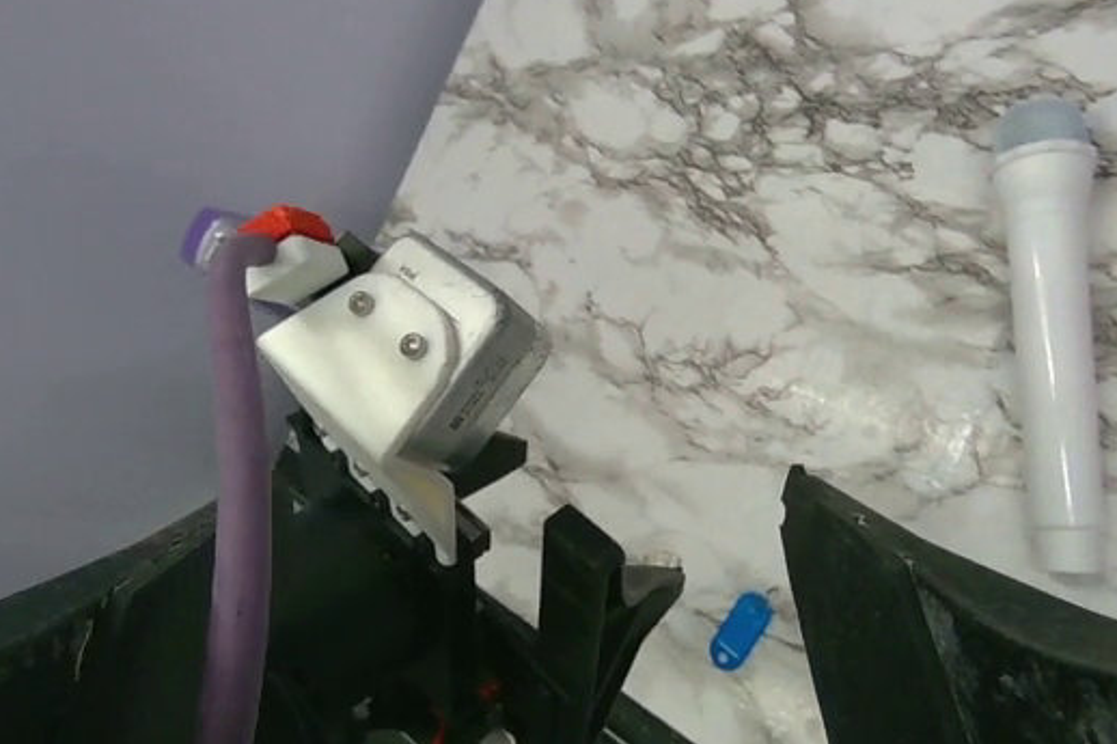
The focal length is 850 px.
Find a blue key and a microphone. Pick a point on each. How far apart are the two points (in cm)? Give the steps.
Blue key: at (740, 632), depth ≈ 48.0 cm
Microphone: at (1046, 156), depth ≈ 40.6 cm
Offset in the image plane ≈ 28.5 cm
Depth offset = 48.0 - 40.6 = 7.4 cm
Straight-line distance = √(offset in the image plane² + depth offset²) = √(28.5² + 7.4²) = 29.4 cm
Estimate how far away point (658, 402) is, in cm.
55.1
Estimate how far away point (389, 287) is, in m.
0.19
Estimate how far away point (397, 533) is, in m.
0.22
